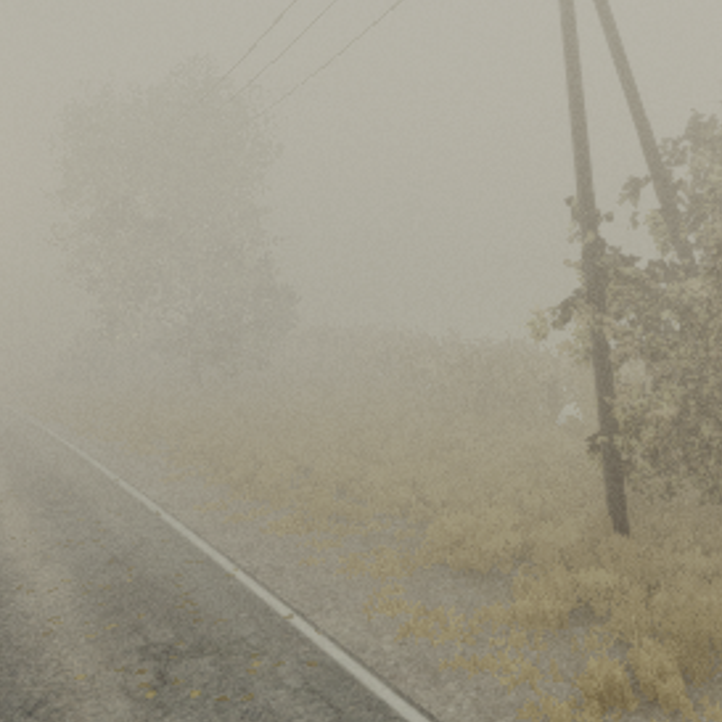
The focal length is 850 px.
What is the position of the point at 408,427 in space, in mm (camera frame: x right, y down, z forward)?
(1299, 1588, 23453)

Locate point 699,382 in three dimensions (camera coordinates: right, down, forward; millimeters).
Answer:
(5111, 233, 12926)

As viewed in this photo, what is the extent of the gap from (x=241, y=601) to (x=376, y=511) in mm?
4630

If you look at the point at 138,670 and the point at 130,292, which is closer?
the point at 138,670

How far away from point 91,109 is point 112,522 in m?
24.6

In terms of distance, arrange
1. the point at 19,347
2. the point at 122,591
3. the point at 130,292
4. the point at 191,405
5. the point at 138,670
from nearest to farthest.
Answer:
the point at 138,670 < the point at 122,591 < the point at 191,405 < the point at 130,292 < the point at 19,347

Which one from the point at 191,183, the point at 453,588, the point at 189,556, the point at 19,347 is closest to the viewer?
the point at 453,588

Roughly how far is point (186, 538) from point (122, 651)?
487 cm

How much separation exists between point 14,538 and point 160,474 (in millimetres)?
5667

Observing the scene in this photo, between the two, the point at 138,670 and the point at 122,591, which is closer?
the point at 138,670

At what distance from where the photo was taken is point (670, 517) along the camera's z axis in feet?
42.8

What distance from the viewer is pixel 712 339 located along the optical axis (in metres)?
11.9

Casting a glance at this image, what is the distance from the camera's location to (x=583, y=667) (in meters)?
9.96

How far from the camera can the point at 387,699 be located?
9.55 meters

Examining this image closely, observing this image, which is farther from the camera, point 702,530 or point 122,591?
point 122,591

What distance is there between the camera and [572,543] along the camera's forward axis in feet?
44.4

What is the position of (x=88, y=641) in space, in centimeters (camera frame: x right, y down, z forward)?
(-351, 348, 1189)

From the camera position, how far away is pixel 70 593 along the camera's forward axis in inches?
544

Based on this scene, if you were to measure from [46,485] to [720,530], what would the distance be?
15973 mm

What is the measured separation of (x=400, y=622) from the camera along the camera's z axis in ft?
38.7

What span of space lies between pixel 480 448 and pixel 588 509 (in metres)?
5.59
